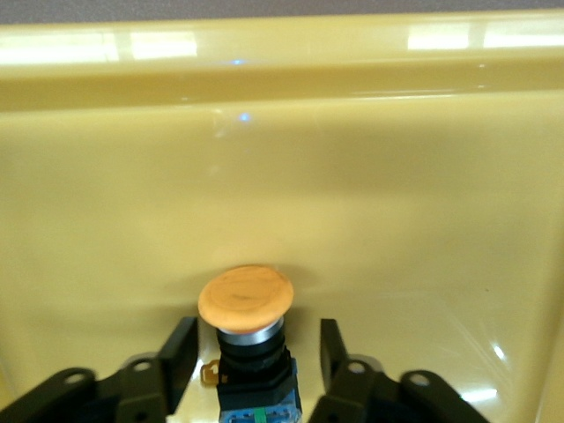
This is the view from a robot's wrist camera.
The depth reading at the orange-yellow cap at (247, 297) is 140 mm.
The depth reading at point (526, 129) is 149 mm.
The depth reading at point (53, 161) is 140 mm.
